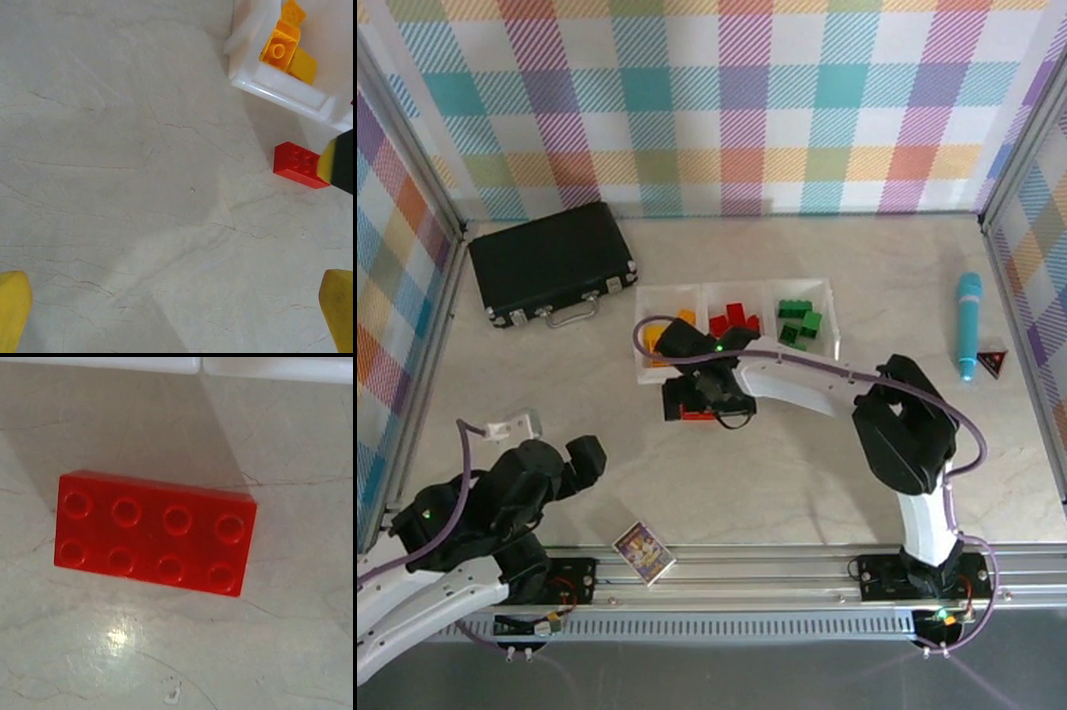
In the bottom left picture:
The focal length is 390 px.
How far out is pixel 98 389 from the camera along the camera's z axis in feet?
0.431

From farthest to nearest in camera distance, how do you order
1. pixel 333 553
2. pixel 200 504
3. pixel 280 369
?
pixel 333 553
pixel 200 504
pixel 280 369

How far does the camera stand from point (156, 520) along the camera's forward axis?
0.394ft

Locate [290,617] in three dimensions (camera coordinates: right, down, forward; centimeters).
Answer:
(4.2, 3.1, 14.7)

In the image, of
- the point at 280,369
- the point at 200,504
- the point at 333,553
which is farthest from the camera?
the point at 333,553

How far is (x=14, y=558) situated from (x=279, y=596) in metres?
0.104

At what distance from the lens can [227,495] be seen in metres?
0.127

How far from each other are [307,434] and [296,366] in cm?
4.3

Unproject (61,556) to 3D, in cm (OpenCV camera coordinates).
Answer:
(-3.7, 0.7, 12.3)

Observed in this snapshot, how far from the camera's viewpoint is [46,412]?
135mm

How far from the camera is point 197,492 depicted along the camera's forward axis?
0.124m

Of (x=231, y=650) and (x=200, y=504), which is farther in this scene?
(x=231, y=650)

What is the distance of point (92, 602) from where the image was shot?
6.01 inches

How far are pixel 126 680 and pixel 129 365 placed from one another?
122mm

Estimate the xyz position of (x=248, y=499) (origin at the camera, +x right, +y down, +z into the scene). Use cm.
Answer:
(2.3, -1.1, 12.7)

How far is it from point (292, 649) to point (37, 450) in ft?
0.401

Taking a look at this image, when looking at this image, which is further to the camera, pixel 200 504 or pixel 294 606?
pixel 294 606

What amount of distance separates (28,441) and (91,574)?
0.182 feet

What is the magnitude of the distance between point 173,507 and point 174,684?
8.0 cm

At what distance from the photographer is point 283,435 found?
0.130 m

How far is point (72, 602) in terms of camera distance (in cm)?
15.3

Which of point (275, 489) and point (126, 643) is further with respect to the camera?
point (126, 643)

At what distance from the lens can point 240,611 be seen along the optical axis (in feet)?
0.486
